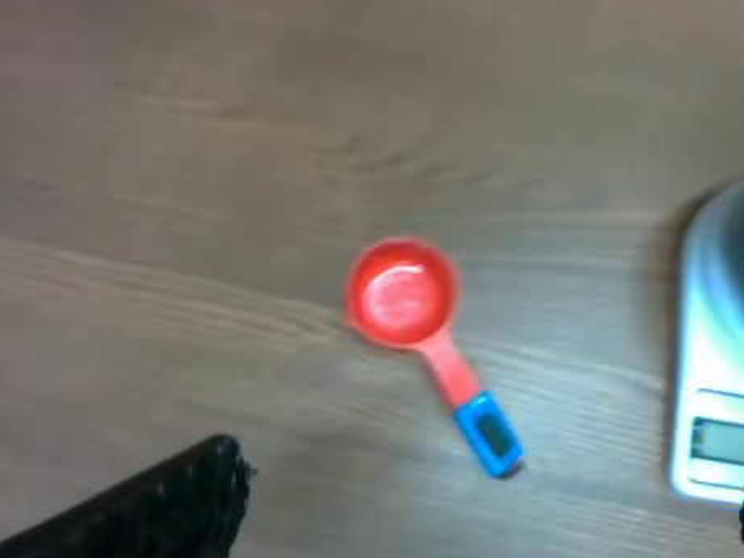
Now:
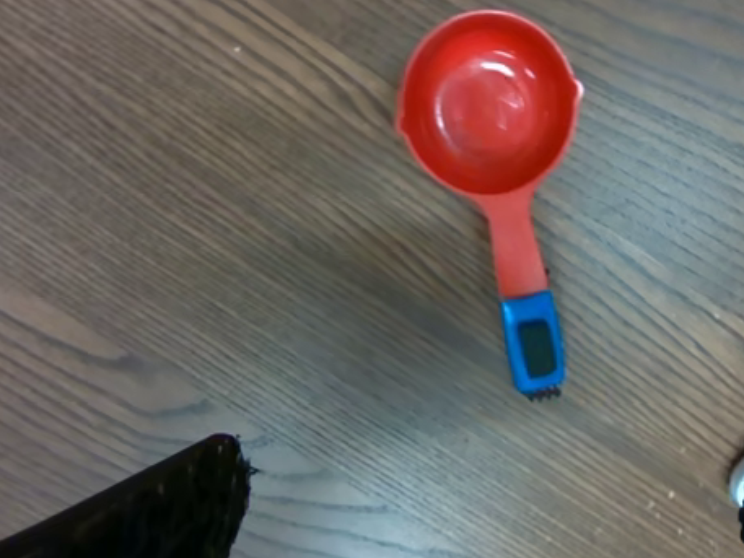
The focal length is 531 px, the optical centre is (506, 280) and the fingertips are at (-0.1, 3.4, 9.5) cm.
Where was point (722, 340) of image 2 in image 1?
[612, 384]
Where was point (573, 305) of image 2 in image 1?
[506, 400]
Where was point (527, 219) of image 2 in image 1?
[451, 347]
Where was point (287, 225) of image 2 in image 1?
[290, 425]
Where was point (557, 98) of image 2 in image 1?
[441, 273]
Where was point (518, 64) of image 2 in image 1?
[410, 264]
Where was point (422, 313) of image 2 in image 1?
[403, 449]
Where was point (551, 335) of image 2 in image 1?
[500, 422]
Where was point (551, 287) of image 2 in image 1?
[486, 390]
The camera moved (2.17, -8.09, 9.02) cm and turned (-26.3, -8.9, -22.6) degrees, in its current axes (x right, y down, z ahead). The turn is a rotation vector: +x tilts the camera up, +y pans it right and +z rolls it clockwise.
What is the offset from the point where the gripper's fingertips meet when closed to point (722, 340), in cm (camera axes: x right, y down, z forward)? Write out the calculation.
Match in image 1: (612, 384)
Lens distortion: small
Without the rotation = (612, 384) rotated by (26.3, 8.9, 22.6) degrees = (698, 193)
Shift in y = 193 - 340 = -147 px
Pixels from centre = 193 - 280 = -87 px
Depth = (focal length · move down - pixels from centre · move ahead) / shift = (531 · (-8.09) - (-87) · 9.02) / (-147) = (-4295.79 - (-784.74)) / (-147) = -3511.05 / (-147) = 23.9 cm
Right of the camera = (x - centre x) · depth / focal length = (722 - 506) · 23.9 / 531 = 9.7 cm
Down from the camera = (y - centre y) · depth / focal length = (340 - 280) · 23.9 / 531 = 2.7 cm
From the fingertips = (right, down, depth) - fingertips = (9.7, 2.7, 23.9) - (-0.1, 3.4, 9.5) = (9.8, -0.7, 14.4) cm
Between the fingers? no
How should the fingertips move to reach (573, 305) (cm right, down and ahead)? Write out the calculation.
Match in image 1: (506, 400)
Lens distortion: small
Without the rotation = (506, 400) rotated by (26.3, 8.9, 22.6) degrees = (590, 165)
Shift in y = 165 - 305 = -140 px
Pixels from centre = 165 - 280 = -115 px
Depth = (focal length · move down - pixels from centre · move ahead) / shift = (531 · (-8.09) - (-115) · 9.02) / (-140) = (-4295.79 - (-1037.3)) / (-140) = -3258.49 / (-140) = 23.3 cm
Right of the camera = (x - centre x) · depth / focal length = (573 - 506) · 23.3 / 531 = 2.9 cm
Down from the camera = (y - centre y) · depth / focal length = (305 - 280) · 23.3 / 531 = 1.1 cm
From the fingertips = (right, down, depth) - fingertips = (2.9, 1.1, 23.3) - (-0.1, 3.4, 9.5) = (3.0, -2.3, 13.8) cm
Between the fingers? no
